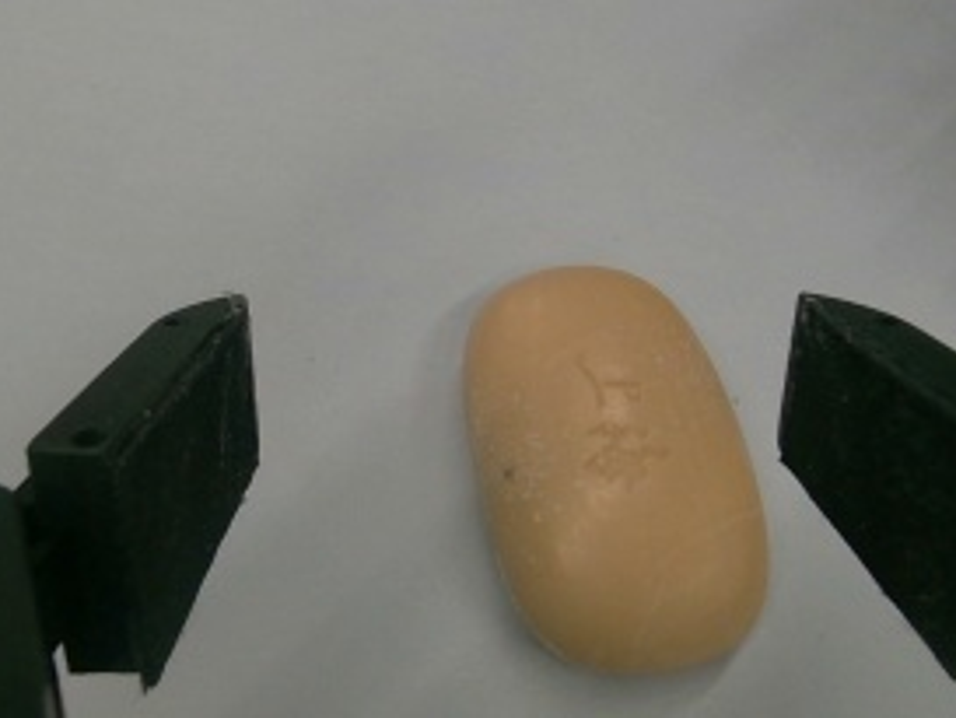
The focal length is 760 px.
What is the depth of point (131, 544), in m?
0.067
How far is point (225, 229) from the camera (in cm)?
21.7
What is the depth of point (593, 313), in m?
0.174
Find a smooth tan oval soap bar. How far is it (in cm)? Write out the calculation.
Pixel: (607, 446)
Opposite edges: (563, 270), (664, 671)
Apparent span = sqrt((664 - 563)**2 + (671 - 270)**2) = 414 px
True span ~ 8.8 cm
Depth = focal length * true span / apparent span = 760 * 8.8 / 414 = 16.2 cm
